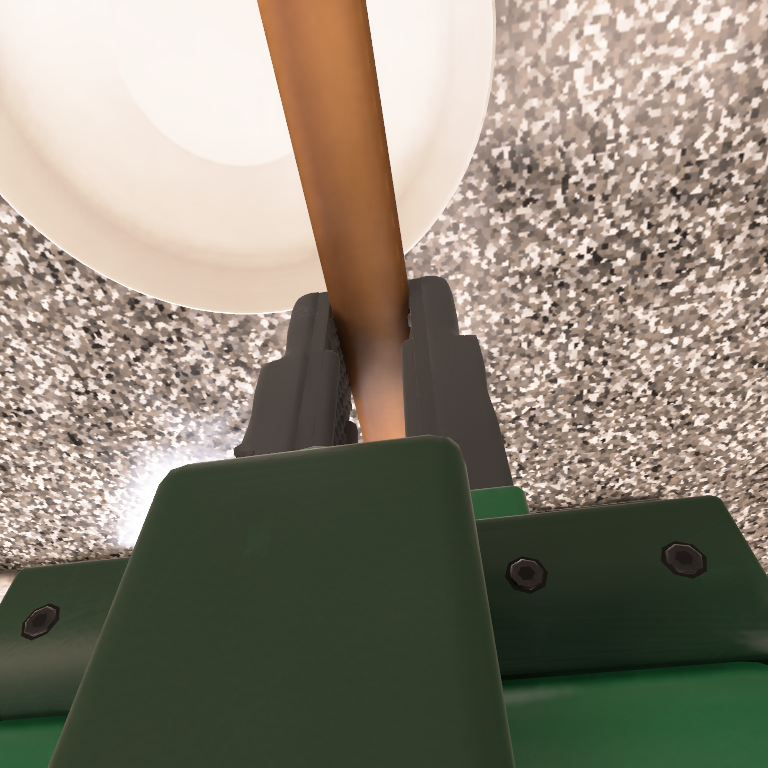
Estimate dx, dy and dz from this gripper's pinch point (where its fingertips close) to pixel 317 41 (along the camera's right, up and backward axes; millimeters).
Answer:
(-11, 48, 52)

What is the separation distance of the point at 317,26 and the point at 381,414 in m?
0.092

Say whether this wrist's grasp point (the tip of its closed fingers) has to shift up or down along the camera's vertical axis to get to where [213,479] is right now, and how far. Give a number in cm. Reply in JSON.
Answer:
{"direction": "down", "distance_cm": 2.5}

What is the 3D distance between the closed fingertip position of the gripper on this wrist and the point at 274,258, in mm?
211

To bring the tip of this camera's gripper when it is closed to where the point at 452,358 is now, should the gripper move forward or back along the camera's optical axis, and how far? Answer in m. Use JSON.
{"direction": "back", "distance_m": 0.041}

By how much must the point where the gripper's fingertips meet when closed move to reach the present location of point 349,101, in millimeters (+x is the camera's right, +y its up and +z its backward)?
(-5, 40, 46)

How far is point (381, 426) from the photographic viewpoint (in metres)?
0.161

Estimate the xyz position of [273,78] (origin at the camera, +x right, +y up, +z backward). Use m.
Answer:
(-0.058, 0.160, -0.300)

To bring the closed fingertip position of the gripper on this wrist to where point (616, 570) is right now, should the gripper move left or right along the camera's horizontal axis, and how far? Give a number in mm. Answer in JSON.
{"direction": "right", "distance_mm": 28}

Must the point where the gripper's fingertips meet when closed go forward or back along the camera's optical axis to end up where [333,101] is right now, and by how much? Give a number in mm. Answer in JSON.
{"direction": "back", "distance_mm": 46}

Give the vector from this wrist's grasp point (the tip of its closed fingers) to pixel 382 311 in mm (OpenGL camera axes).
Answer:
(1, 2, 19)

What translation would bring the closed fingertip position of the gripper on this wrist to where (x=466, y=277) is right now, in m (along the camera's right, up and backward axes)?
(0.057, 0.056, -0.226)

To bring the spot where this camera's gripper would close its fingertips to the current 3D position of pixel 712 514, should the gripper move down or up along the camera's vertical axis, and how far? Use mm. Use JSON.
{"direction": "down", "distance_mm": 31}

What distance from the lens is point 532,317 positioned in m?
0.404

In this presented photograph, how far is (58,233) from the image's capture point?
30.9 cm

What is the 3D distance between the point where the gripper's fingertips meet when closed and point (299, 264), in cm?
20.2

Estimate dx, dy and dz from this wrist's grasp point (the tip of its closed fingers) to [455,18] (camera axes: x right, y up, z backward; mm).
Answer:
(35, 154, -107)

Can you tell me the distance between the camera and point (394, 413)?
0.518 ft
